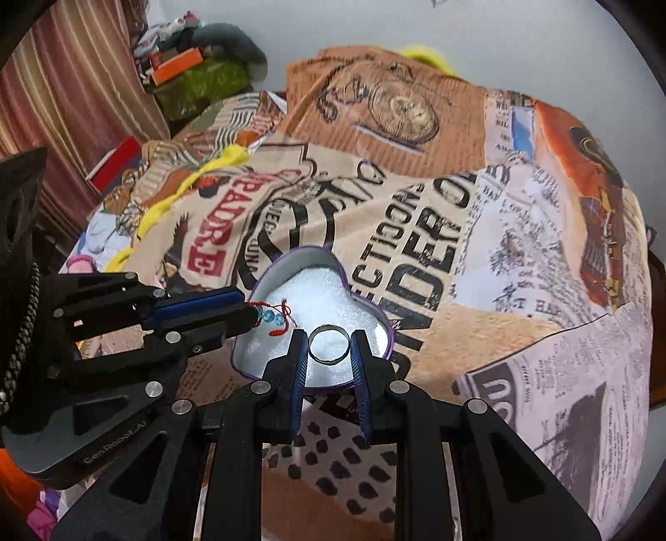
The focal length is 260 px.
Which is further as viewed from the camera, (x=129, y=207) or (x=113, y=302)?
(x=129, y=207)

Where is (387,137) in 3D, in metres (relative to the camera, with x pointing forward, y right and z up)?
(0.352, 0.098, 0.215)

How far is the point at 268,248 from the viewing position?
217mm

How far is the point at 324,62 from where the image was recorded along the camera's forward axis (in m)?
0.355

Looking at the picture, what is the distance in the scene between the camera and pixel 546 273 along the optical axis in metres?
0.153

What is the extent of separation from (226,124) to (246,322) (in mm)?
906

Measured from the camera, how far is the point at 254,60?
1094mm

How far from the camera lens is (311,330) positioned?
0.534 ft

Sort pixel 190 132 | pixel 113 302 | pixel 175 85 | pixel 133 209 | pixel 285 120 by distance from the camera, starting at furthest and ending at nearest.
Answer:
1. pixel 175 85
2. pixel 190 132
3. pixel 133 209
4. pixel 285 120
5. pixel 113 302

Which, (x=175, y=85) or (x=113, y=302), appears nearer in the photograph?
(x=113, y=302)

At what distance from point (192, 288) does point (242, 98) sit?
2.824ft

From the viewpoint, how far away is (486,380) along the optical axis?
117 millimetres

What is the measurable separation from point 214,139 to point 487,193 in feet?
2.765

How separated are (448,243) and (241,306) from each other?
16.7 centimetres

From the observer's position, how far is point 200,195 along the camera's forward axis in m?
0.257

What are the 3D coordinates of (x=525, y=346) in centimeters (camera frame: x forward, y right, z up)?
(12.0, 12.5, -4.5)

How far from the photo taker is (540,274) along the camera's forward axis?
0.150 meters

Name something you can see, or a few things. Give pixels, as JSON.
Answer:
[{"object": "silver ring", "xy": [328, 343]}]
